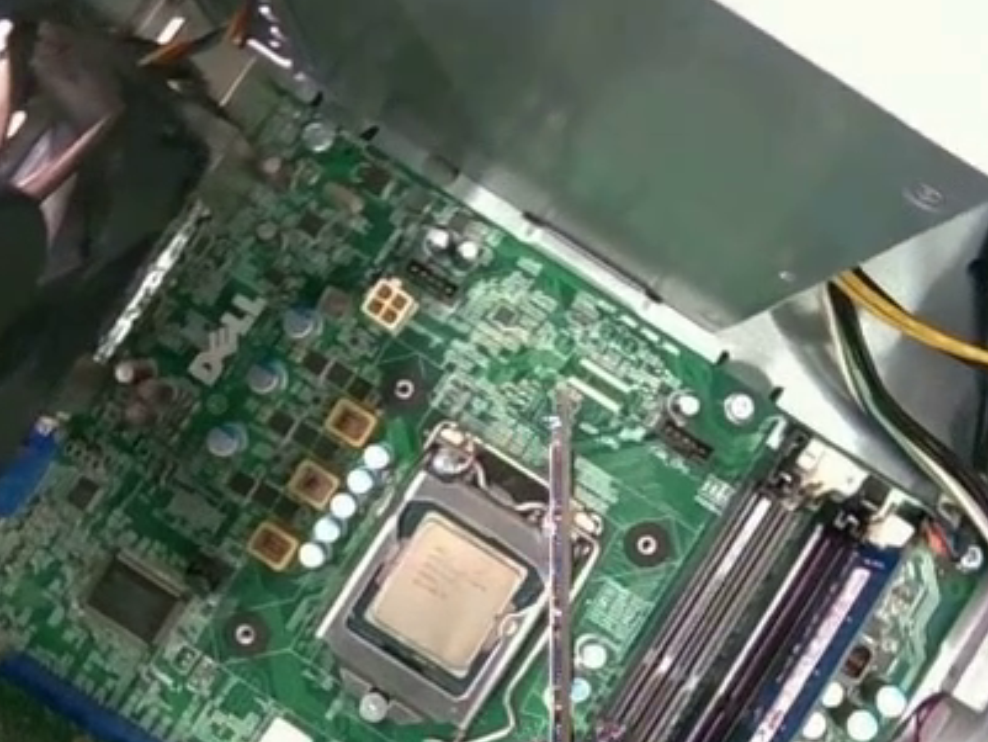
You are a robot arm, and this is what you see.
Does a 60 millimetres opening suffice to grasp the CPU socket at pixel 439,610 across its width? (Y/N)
Y

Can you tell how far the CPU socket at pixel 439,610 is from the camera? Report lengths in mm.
It's 247 millimetres away.

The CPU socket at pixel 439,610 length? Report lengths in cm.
6.7 centimetres, roughly.

